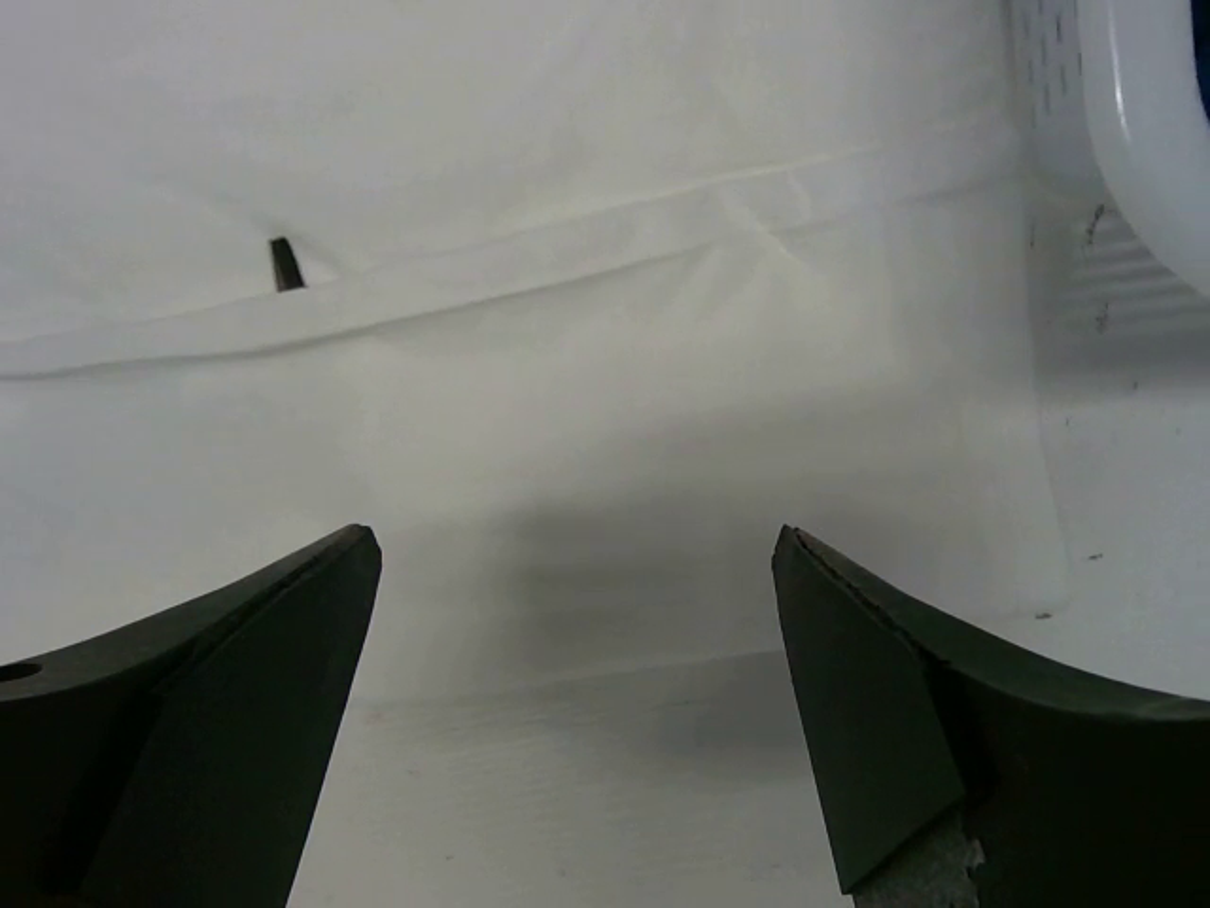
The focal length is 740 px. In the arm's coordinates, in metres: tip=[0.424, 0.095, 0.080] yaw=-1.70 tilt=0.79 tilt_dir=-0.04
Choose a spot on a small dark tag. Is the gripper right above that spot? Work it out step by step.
Small dark tag: at (282, 263)
Where the gripper would land: (604, 499)
Error right in the image ≈ -0.094 m
Error up in the image ≈ 0.066 m
Image right, in the arm's axes = (cos(yaw), sin(yaw)) = (cos(-1.70), sin(-1.70)) = (-0.129, -0.992)
Image up, in the arm's axes = (-sin(yaw), cos(yaw)) = (0.992, -0.129)
Move = error right × image right + error up × image up = -0.094 × (-0.129, -0.992) + 0.066 × (0.992, -0.129) = (0.078, 0.085) m
New position = tip + move = (0.424, 0.095) + (0.078, 0.085) = (0.502, 0.180) m
Length of the move = √(0.078² + 0.085²) = 0.115 m
Lined up (within 0.02 m)? 0.115 ≥ 0.02, so no
